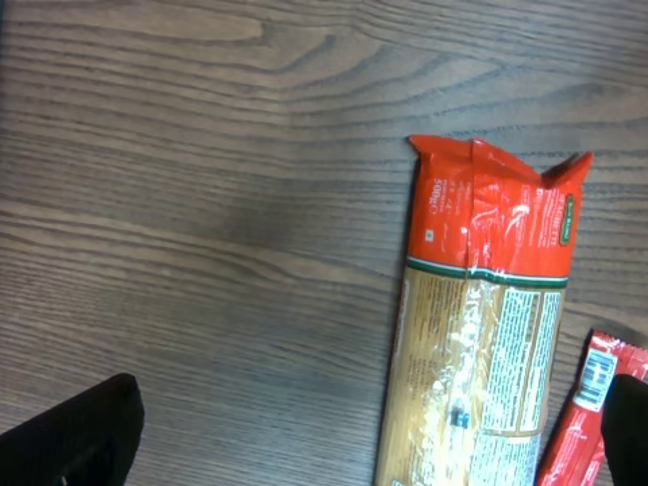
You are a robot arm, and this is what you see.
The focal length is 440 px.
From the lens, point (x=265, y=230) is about 25.1 cm away.
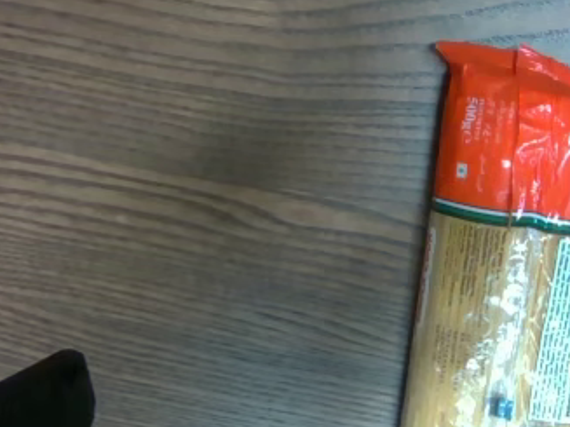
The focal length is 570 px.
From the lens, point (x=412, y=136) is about 23.7 cm away.
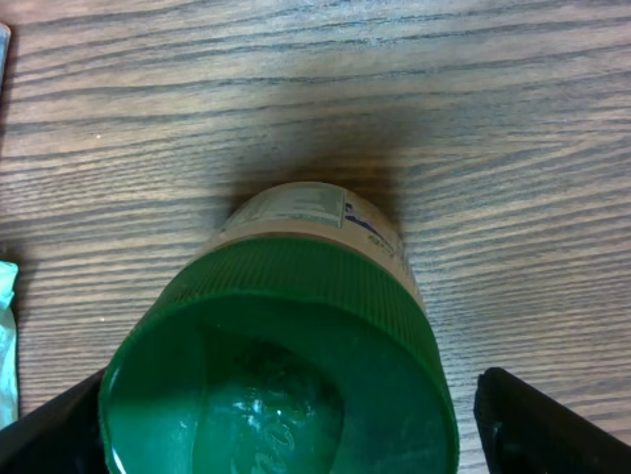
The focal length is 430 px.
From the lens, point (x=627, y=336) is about 15.4 cm away.
